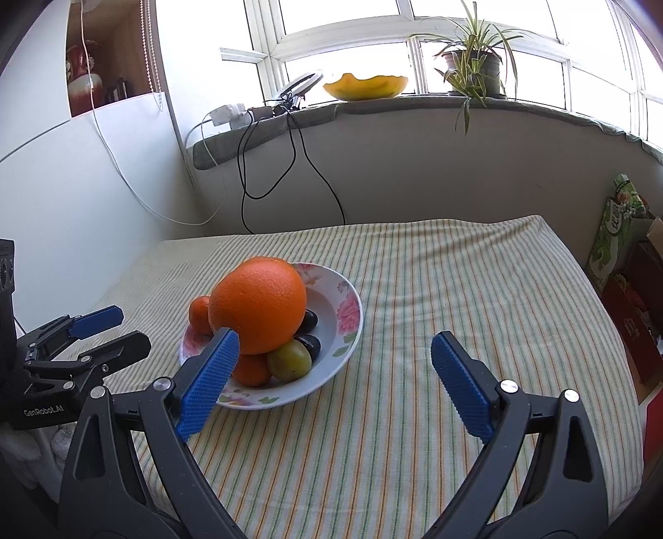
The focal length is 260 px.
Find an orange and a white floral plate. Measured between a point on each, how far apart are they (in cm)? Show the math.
Orange: pixel (259, 300), depth ~ 16.3 cm
White floral plate: pixel (332, 296), depth ~ 24.6 cm
Gap across the image ~ 4.9 cm
Depth gap = 24.6 - 16.3 = 8.3 cm
Distance = sqrt(gap across the image**2 + depth gap**2) = sqrt(4.9**2 + 8.3**2) = 9.6 cm
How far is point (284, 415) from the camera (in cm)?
16.9
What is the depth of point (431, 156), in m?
0.47
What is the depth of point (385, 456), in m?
0.13
